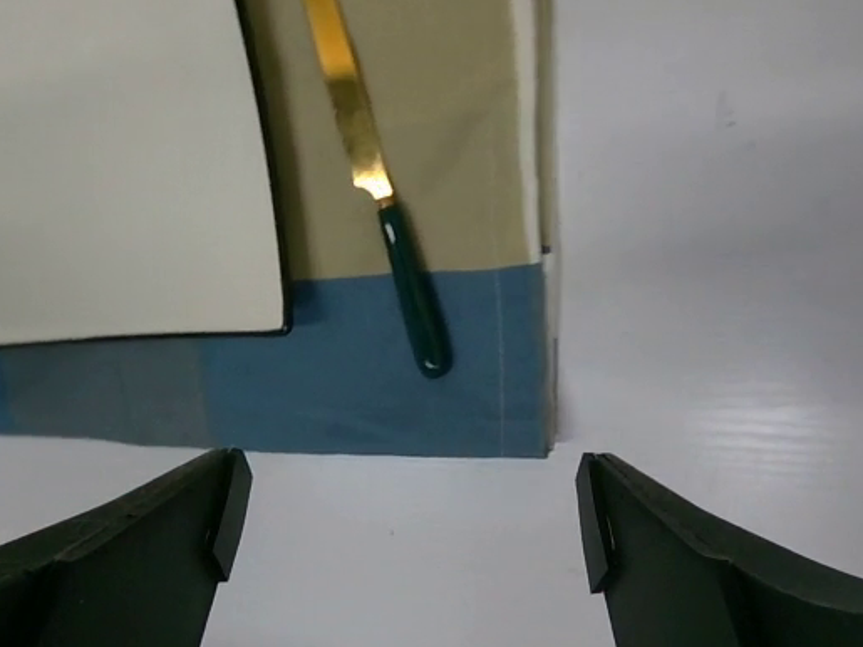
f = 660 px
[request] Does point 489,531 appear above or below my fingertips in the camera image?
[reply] Below.
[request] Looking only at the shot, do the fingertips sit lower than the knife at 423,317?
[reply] Yes.
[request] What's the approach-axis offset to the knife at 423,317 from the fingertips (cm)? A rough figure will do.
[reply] 13 cm forward.
